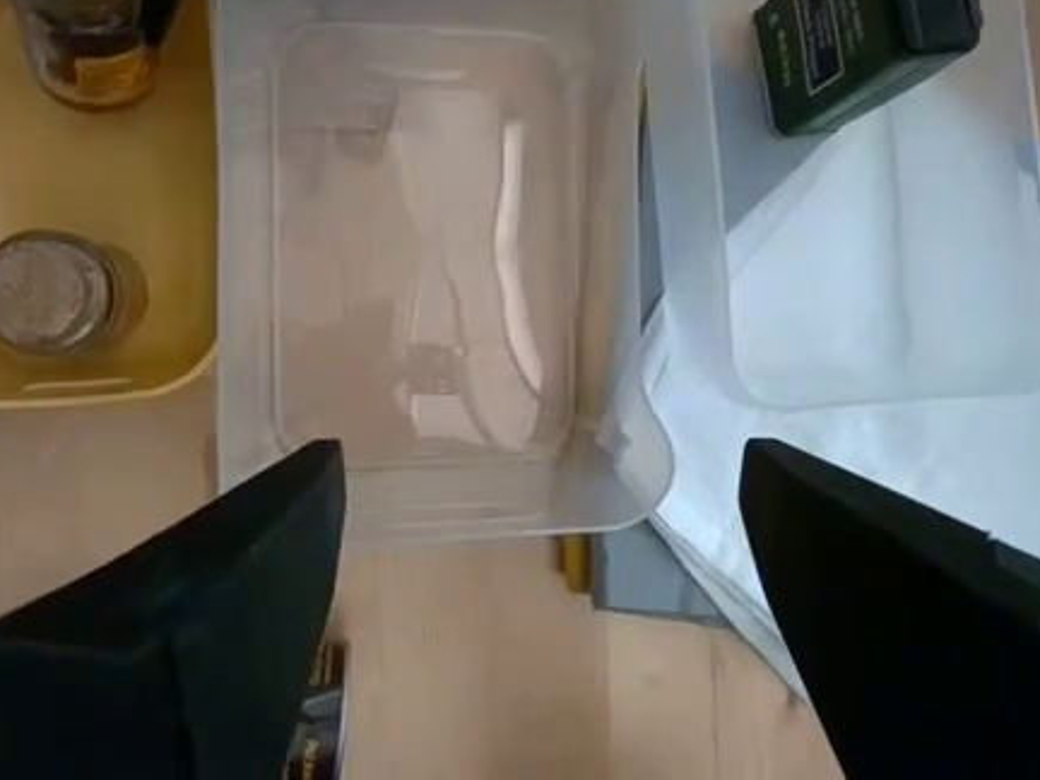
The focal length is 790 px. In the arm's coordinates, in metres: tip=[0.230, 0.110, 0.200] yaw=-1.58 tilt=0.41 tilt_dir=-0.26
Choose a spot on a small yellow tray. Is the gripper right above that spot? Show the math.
Small yellow tray: at (15, 164)
Going straight down, the gripper lands at: (451, 415)
Gap right in the image ~ -0.162 m
Gap up in the image ~ 0.094 m
Image right, in the arm's axes = (cos(yaw), sin(yaw)) = (cos(-1.58), sin(-1.58)) = (-0.009, -1.000)
Image up, in the arm's axes = (-sin(yaw), cos(yaw)) = (1.000, -0.009)
Move = gap right * image right + gap up * image up = -0.162 * (-0.009, -1.000) + 0.094 * (1.000, -0.009) = (0.095, 0.161) m
New position = tip + move = (0.230, 0.110) + (0.095, 0.161) = (0.325, 0.271) m
Length of the move = sqrt(0.095**2 + 0.161**2) = 0.187 m
Lined up (within 0.02 m)? 0.187 >= 0.02, so no
